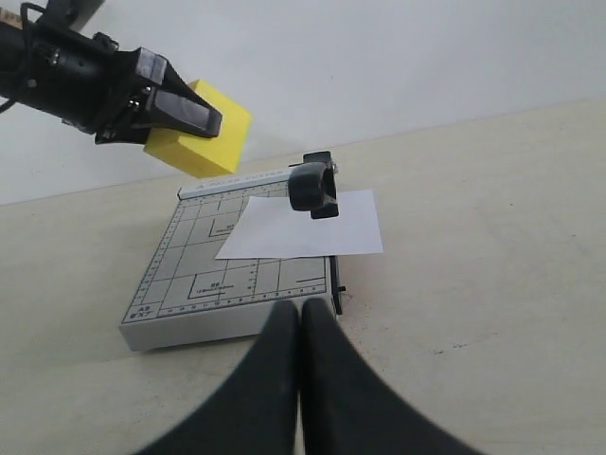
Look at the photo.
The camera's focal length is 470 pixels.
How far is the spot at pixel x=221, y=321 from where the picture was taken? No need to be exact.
approx. 38 centimetres
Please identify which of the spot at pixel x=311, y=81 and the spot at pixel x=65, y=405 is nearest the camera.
the spot at pixel x=65, y=405
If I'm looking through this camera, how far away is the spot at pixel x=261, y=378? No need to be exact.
approx. 8 centimetres
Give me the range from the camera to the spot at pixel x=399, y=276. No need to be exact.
approx. 42 centimetres
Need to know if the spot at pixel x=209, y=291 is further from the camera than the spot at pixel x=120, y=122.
yes
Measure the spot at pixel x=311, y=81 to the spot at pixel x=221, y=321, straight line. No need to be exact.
approx. 38 centimetres
